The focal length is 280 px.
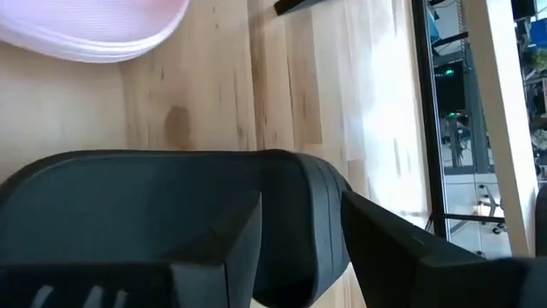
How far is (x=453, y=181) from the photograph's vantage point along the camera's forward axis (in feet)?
11.374

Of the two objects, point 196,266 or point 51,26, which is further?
point 51,26

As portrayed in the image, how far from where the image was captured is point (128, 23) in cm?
14.2

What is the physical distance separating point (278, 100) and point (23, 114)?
16.8 centimetres

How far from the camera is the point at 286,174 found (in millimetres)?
171

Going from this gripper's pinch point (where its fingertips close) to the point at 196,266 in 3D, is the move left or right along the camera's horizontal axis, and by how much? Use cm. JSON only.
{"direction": "left", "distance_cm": 2.3}

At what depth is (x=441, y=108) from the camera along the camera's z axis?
254.2cm

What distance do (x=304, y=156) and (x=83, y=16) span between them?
13.7 cm

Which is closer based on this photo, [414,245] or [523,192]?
[414,245]

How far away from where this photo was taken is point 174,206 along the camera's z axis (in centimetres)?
14.8

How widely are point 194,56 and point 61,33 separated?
3.14 inches

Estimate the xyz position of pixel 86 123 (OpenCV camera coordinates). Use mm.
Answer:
(-99, -16, 141)

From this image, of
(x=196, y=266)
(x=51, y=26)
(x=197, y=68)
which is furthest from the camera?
(x=197, y=68)

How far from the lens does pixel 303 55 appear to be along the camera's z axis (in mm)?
275

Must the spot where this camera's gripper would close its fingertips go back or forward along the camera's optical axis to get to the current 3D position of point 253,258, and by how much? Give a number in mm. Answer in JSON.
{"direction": "back", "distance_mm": 23}

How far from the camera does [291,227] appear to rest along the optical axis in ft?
0.545

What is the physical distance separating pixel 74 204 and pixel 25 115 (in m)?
0.050

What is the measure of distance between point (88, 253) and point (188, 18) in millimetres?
154

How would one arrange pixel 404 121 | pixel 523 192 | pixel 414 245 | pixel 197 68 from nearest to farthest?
pixel 414 245
pixel 197 68
pixel 523 192
pixel 404 121

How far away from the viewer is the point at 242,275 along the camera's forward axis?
72 mm

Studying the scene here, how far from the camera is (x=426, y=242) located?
6.5cm

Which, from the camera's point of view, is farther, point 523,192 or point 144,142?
point 523,192

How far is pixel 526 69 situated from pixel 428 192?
2902 millimetres

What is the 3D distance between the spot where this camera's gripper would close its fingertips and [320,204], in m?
0.061

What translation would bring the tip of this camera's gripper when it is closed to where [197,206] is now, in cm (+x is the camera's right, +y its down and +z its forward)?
(-5.7, 1.1, 4.8)

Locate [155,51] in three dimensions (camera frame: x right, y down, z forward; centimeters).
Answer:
(-7.6, -6.4, 17.0)

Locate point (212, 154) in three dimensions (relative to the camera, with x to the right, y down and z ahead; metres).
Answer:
(-0.040, 0.000, 0.166)
